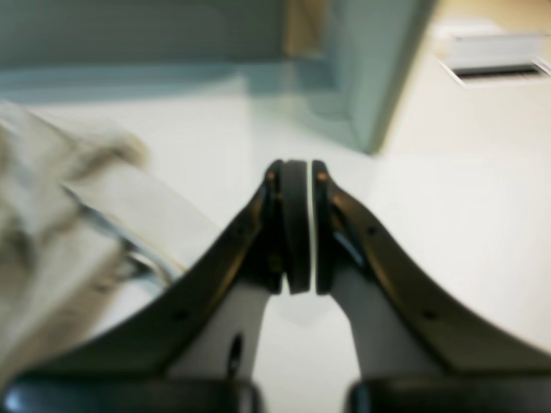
Guess how far the floor vent located at (x=498, y=57) is from the lens. Use centimetres.
approximately 58.5 cm
What's nearer the camera in this picture, point (x=12, y=322) or point (x=364, y=145)?
point (x=12, y=322)
Find the distance between the floor vent located at (x=498, y=57) and point (x=74, y=256). Use centimetres.
approximately 77.5 cm
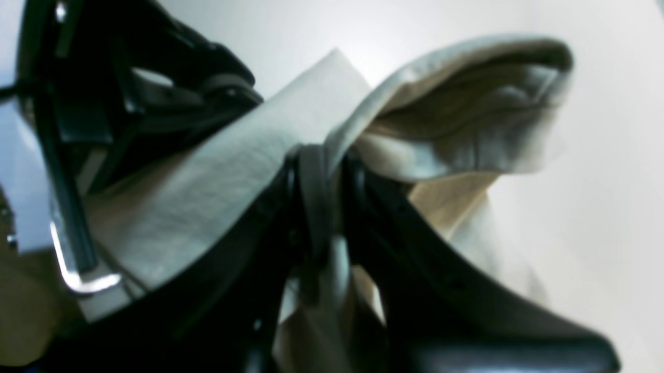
Guess how far point (x=607, y=22) is from the lens. Use centimetres.
approximately 24.7 cm
Find the distance between point (x=581, y=319) and point (x=655, y=69). Use centimetres.
approximately 23.9 cm
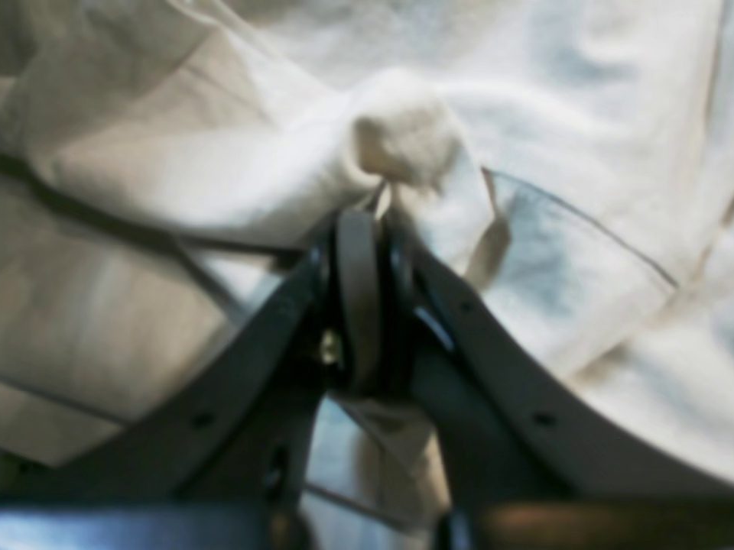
Guess how far point (x=419, y=355) is from the lens. Use centimetres.
approximately 9.0 cm
Find the distance between point (x=250, y=81) and point (x=413, y=265). Use centimetres.
approximately 8.5 cm
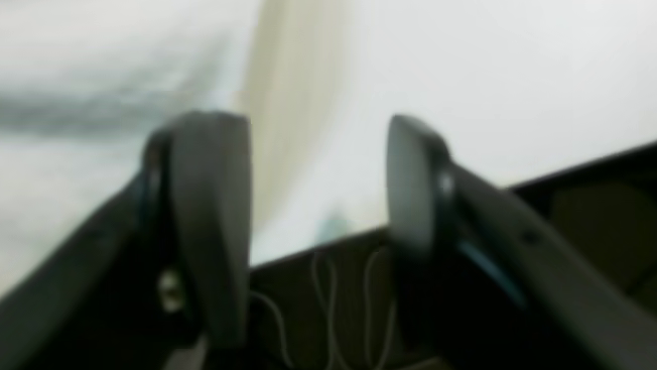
Guess how far point (x=31, y=369) is from the lens. Use centimetres.
approximately 6.0 cm
Find the distance between point (x=618, y=3) and point (x=651, y=123). Use centimetres.
approximately 3.0 cm
